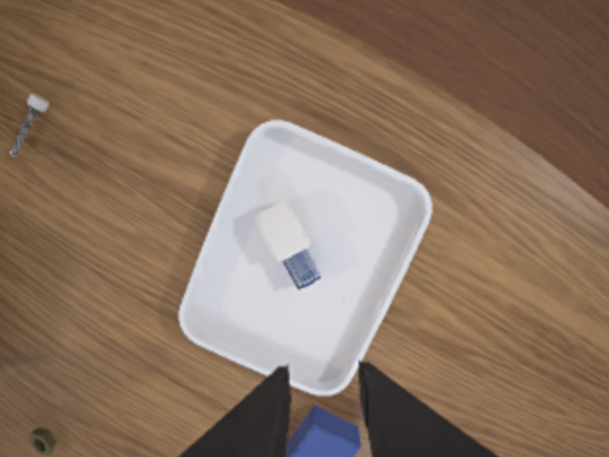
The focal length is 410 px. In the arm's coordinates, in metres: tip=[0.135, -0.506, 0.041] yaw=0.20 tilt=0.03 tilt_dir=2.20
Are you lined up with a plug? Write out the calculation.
Plug: pixel (288, 244)
Where the gripper would land: (323, 313)
Offset right in the picture: about -0.013 m
Offset up in the picture: about 0.034 m
Picture right, in the arm's axes = (cos(yaw), sin(yaw)) = (cos(0.20), sin(0.20)) = (0.980, 0.199)
Picture up, in the arm's axes = (-sin(yaw), cos(yaw)) = (-0.199, 0.980)
Move = offset right * picture right + offset up * picture up = -0.013 * (0.980, 0.199) + 0.034 * (-0.199, 0.980) = (-0.020, 0.031) m
Goal = tip + move = (0.135, -0.506) + (-0.020, 0.031) = (0.115, -0.475) m
Length of the move = sqrt((-0.020)^2 + 0.031^2) = 0.037 m
Lined up (within 0.02 m)? 0.037 >= 0.02, so no
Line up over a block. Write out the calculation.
Block: pixel (320, 450)
Where the gripper would land: (323, 313)
Offset right in the picture: about -0.004 m
Offset up in the picture: about -0.065 m
Picture right, in the arm's axes = (cos(yaw), sin(yaw)) = (cos(0.20), sin(0.20)) = (0.980, 0.199)
Picture up, in the arm's axes = (-sin(yaw), cos(yaw)) = (-0.199, 0.980)
Move = offset right * picture right + offset up * picture up = -0.004 * (0.980, 0.199) + (-0.065) * (-0.199, 0.980) = (0.009, -0.064) m
Goal = tip + move = (0.135, -0.506) + (0.009, -0.064) = (0.144, -0.570) m
Length of the move = sqrt(0.009^2 + (-0.064)^2) = 0.065 m
Lined up before moving (within 0.02 m)? 0.065 >= 0.02, so no
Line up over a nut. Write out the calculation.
Nut: pixel (40, 444)
Where the gripper would land: (323, 313)
Offset right in the picture: about -0.188 m
Offset up in the picture: about -0.091 m
Picture right, in the arm's axes = (cos(yaw), sin(yaw)) = (cos(0.20), sin(0.20)) = (0.980, 0.199)
Picture up, in the arm's axes = (-sin(yaw), cos(yaw)) = (-0.199, 0.980)
Move = offset right * picture right + offset up * picture up = -0.188 * (0.980, 0.199) + (-0.091) * (-0.199, 0.980) = (-0.166, -0.127) m
Goal = tip + move = (0.135, -0.506) + (-0.166, -0.127) = (-0.031, -0.633) m
Length of the move = sqrt((-0.166)^2 + (-0.127)^2) = 0.209 m
Lined up before moving (within 0.02 m)? 0.209 >= 0.02, so no
